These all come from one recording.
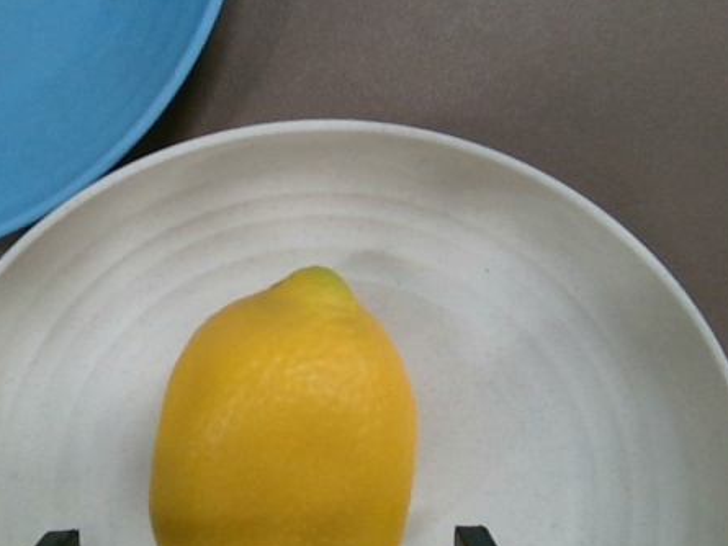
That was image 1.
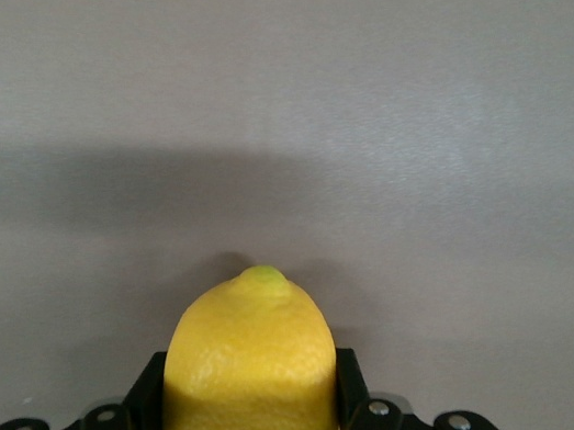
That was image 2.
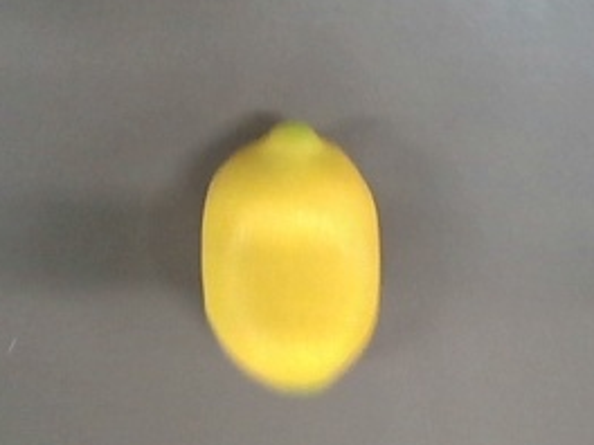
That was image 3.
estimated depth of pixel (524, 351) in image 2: 17.7 centimetres.
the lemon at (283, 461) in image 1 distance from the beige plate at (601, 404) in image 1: 9.3 centimetres.
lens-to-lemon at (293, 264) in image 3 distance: 26.2 centimetres.
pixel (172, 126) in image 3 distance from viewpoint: 31.3 centimetres.
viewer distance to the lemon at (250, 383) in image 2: 12.5 centimetres.
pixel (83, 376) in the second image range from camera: 17.3 centimetres.
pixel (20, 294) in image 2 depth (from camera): 16.9 centimetres.
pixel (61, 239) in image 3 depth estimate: 32.7 centimetres.
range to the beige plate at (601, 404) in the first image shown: 17.4 centimetres.
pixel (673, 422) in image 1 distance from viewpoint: 16.8 centimetres.
